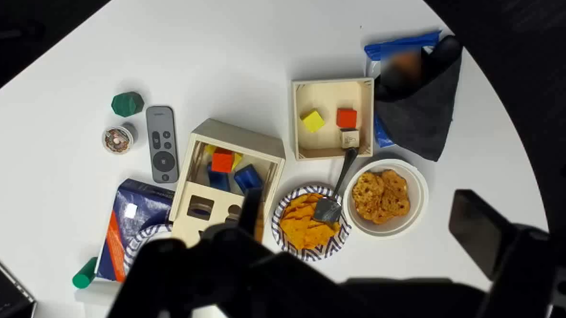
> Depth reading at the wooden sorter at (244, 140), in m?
0.558 metres
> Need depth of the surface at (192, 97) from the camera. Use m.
0.618 metres
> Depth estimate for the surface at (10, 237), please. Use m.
0.674 metres
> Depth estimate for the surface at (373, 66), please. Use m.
0.608 metres
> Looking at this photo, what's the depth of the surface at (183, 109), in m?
0.624 metres
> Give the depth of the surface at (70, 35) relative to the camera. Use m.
0.584 metres
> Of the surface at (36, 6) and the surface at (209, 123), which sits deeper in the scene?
The surface at (36, 6)
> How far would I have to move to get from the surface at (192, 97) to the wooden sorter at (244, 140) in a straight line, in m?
0.140 metres
